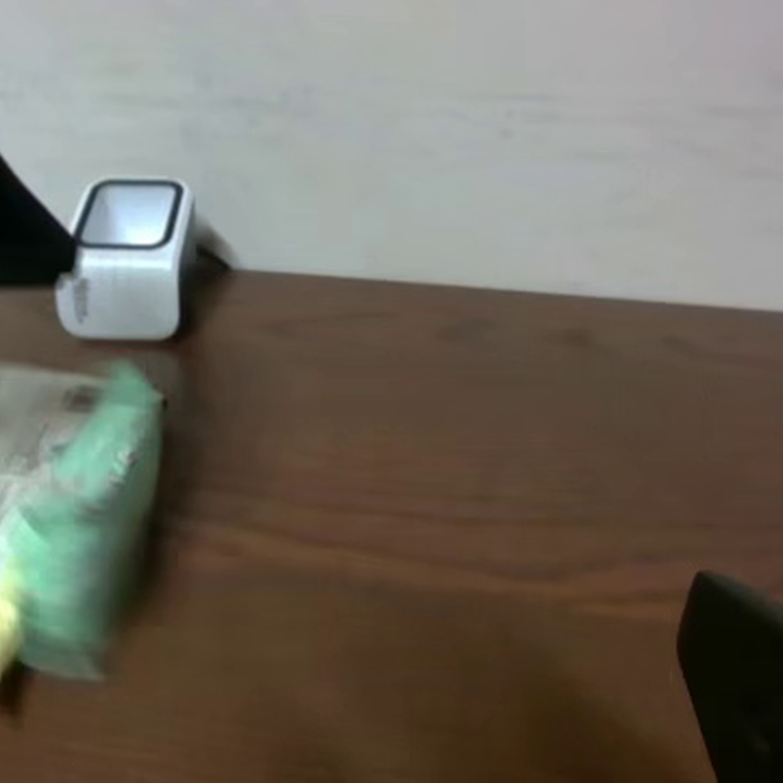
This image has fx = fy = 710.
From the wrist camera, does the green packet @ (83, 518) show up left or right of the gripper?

Left, that's it.

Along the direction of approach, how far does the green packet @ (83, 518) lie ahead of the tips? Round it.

17 centimeters along the approach axis.

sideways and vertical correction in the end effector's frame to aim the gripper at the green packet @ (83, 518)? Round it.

The gripper should go 10 centimeters left and 10 centimeters down.

